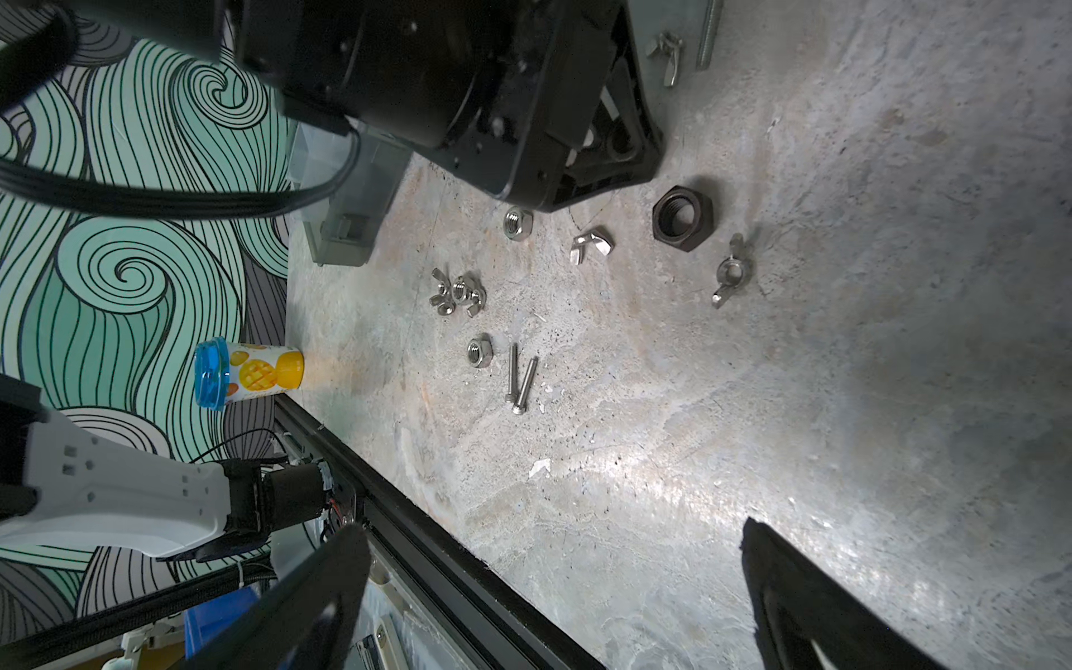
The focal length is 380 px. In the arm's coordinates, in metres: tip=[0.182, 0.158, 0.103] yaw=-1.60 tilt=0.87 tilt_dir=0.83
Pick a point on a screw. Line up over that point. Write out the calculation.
Screw: pixel (530, 373)
Spot straight below the gripper: (696, 463)
Offset right in the image ≈ -0.102 m
Offset up in the image ≈ 0.035 m
Image right, in the arm's axes = (cos(yaw), sin(yaw)) = (cos(-1.60), sin(-1.60)) = (-0.029, -1.000)
Image up, in the arm's axes = (-sin(yaw), cos(yaw)) = (1.000, -0.029)
Move = offset right × image right + offset up × image up = -0.102 × (-0.029, -1.000) + 0.035 × (1.000, -0.029) = (0.038, 0.101) m
Target = tip + move = (0.182, 0.158) + (0.038, 0.101) = (0.220, 0.259) m
Length of the move = √(0.038² + 0.101²) = 0.108 m
Lined up before moving (within 0.02 m)? 0.108 ≥ 0.02, so no
